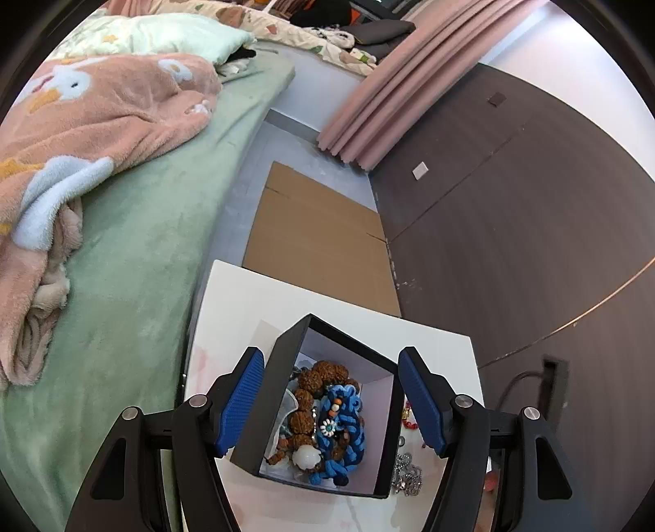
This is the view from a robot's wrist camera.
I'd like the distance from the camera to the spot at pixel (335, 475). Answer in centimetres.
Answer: 14.8 centimetres.
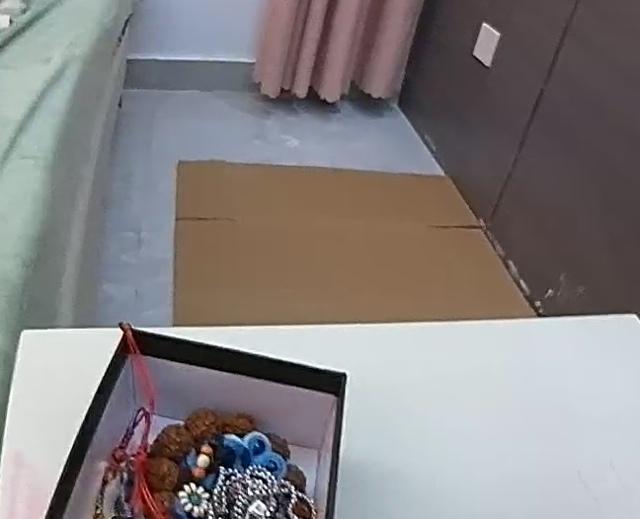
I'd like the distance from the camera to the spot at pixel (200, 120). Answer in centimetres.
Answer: 156.2 centimetres.
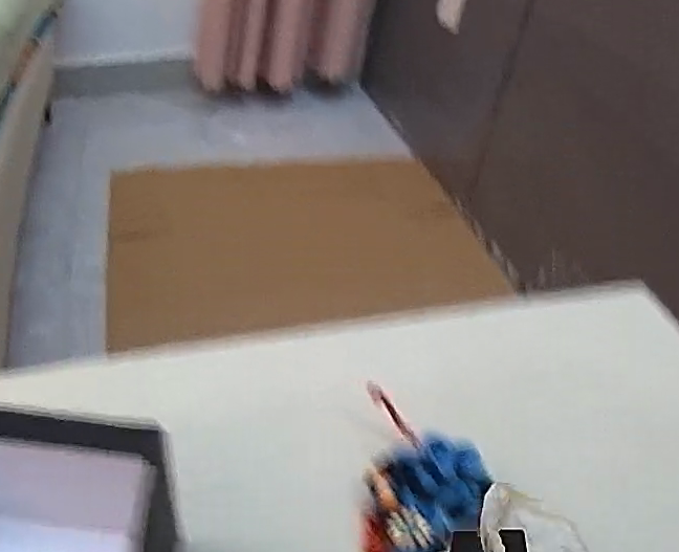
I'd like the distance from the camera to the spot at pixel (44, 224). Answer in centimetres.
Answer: 110.2 centimetres.
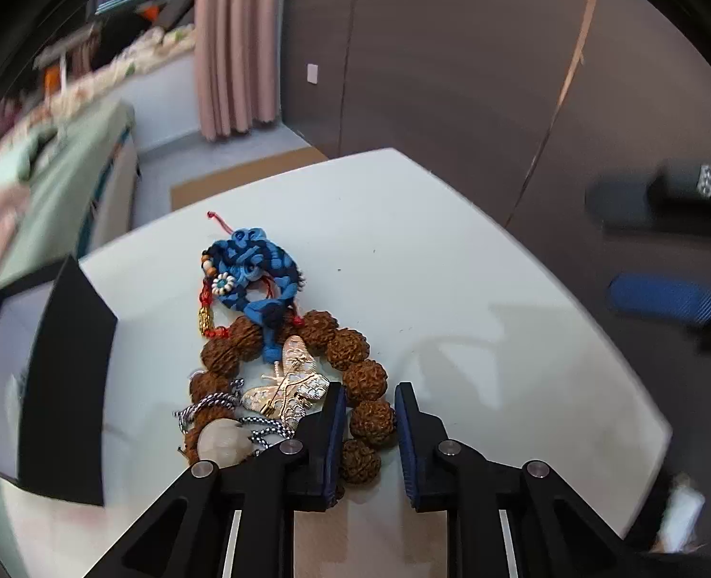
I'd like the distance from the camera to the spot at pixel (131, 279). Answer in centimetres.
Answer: 16.2 centimetres.
